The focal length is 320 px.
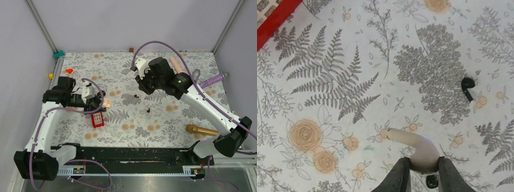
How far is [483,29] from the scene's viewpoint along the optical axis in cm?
41.0

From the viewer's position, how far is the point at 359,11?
42.1cm

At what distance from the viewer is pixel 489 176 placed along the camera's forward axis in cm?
38.9

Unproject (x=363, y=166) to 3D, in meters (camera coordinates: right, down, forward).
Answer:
(-0.027, 0.090, 0.399)

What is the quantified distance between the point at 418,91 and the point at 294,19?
17.9 cm

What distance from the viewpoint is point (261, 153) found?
0.408 m

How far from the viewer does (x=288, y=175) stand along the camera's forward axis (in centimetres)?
40.3

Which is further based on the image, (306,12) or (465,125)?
(306,12)

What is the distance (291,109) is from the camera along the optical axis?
0.412 meters

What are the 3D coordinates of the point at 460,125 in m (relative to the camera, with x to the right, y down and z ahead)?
(0.097, 0.038, 0.398)

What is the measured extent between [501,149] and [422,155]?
289 mm

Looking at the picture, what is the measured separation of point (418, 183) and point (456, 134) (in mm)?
80

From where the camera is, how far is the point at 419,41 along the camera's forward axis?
41.3 cm

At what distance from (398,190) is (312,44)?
0.347 m

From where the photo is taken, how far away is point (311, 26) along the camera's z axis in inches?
16.60

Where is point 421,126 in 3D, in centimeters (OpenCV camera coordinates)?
(4.6, 3.9, 40.1)

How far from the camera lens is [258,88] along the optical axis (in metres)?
0.417

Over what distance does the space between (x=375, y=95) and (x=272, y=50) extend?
0.457 ft

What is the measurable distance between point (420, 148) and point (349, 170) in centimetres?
27.3
